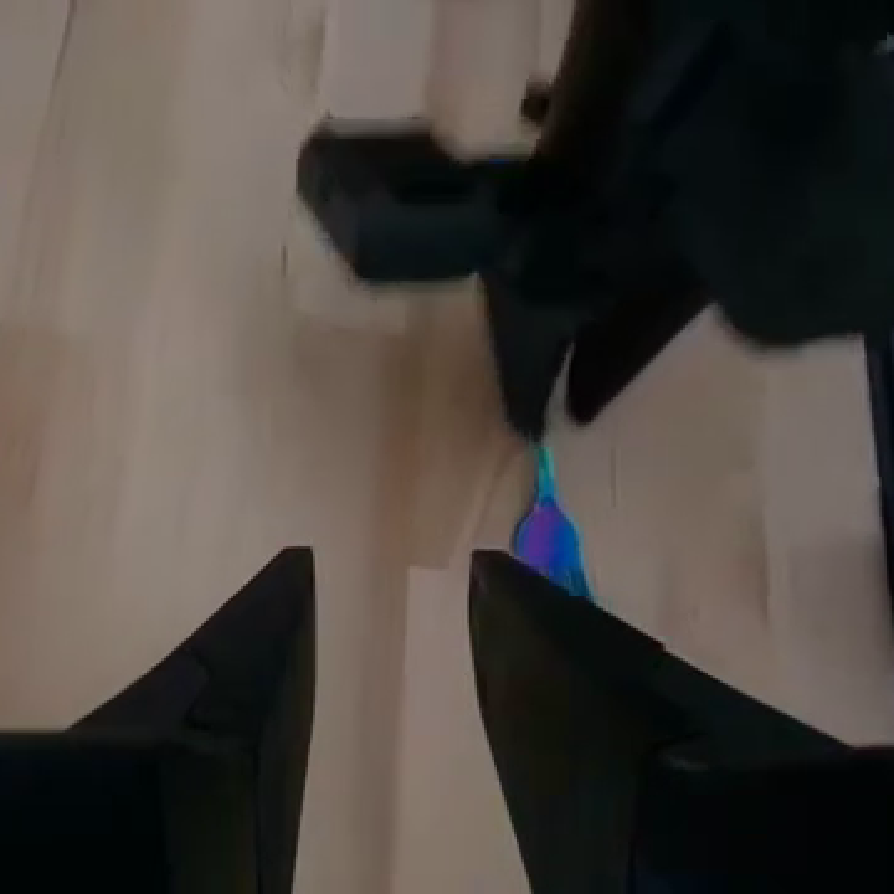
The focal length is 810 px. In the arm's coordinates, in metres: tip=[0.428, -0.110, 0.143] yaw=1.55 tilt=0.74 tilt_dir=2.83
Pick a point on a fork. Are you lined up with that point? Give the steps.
Fork: pixel (552, 532)
Spot straight below the gripper: (253, 681)
Gap right in the image ≈ 0.100 m
Gap up in the image ≈ 0.050 m
Image right, in the arm's axes = (cos(yaw), sin(yaw)) = (cos(1.55), sin(1.55)) = (0.021, 1.000)
Image up, in the arm's axes = (-sin(yaw), cos(yaw)) = (-1.000, 0.021)
Move = gap right × image right + gap up × image up = 0.100 × (0.021, 1.000) + 0.050 × (-1.000, 0.021) = (-0.048, 0.101) m
Goal = tip + move = (0.428, -0.110) + (-0.048, 0.101) = (0.380, -0.009) m
Distance to move = √((-0.048)² + 0.101²) = 0.112 m
Lined up (within 0.02 m)? 0.112 ≥ 0.02, so no
